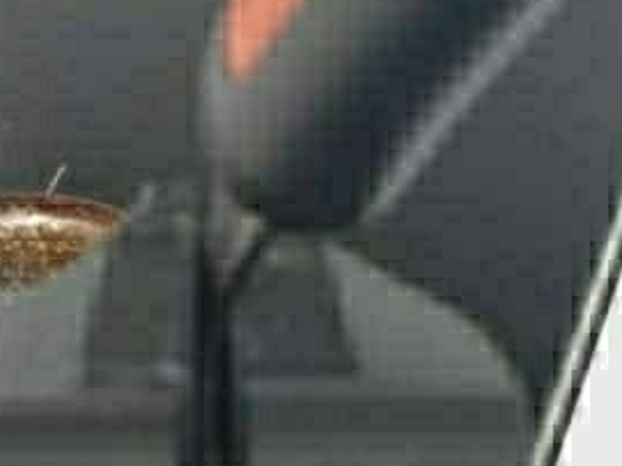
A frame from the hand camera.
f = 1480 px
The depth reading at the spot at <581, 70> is 41.0 centimeters.
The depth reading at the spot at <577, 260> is 37.9 centimeters.
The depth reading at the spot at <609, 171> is 39.0 centimeters.
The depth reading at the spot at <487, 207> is 39.5 centimeters.
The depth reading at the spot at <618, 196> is 38.6 centimeters.
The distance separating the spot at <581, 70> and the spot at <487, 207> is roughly 5.0 centimeters.
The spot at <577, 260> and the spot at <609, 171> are 2.8 centimeters apart.
